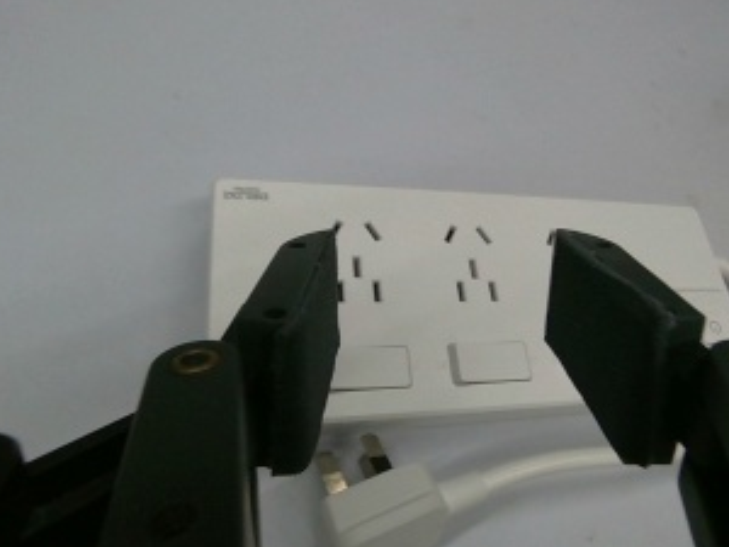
Q1. Where along the depth axis is the white power strip near 465,305, counting from the camera?
A1. 18.8 cm.

Q2. Where along the depth axis is the spot at pixel 441,210, counting from the camera?
A2. 20.2 cm.

Q3. Where along the depth axis is the spot at pixel 518,30, counting from the camera?
A3. 29.5 cm.

Q4. Where along the depth axis is the spot at pixel 394,254, counting from the camera?
A4. 19.0 cm.

